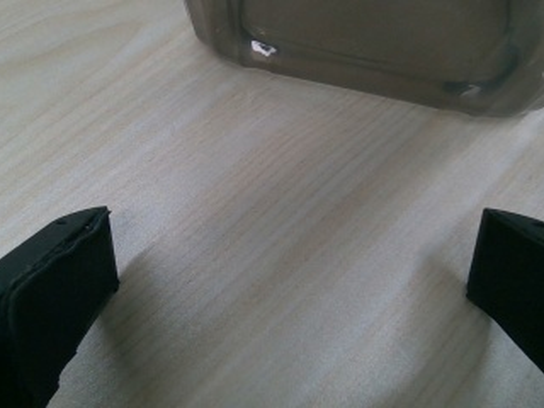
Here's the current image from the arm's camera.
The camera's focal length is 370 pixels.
[request] How far away from the viewer does point x=160, y=381 sit in centimeters?
[reply] About 9 centimeters from the camera.
[request] What's the z-distance of point x=111, y=56 from the camera in centimeters?
[reply] Looks like 13 centimeters.
[request] Is it the case that point x=286, y=68 lies farther from the camera than point x=116, y=356? Answer yes or no.
[reply] Yes
[request] How far is point x=160, y=381 located from point x=541, y=51 in centimeters?
[reply] 17 centimeters or so.
[request] Tell me how far it is between point x=286, y=68 and point x=21, y=305. (Unit: centimeters)
[reply] They're about 11 centimeters apart.
[request] How far is point x=21, y=305 from me, looking through this camera in centimeters?
[reply] Roughly 6 centimeters from the viewpoint.
[request] please estimate depth for point x=541, y=51
(Unit: centimeters)
[reply] It's 14 centimeters away.
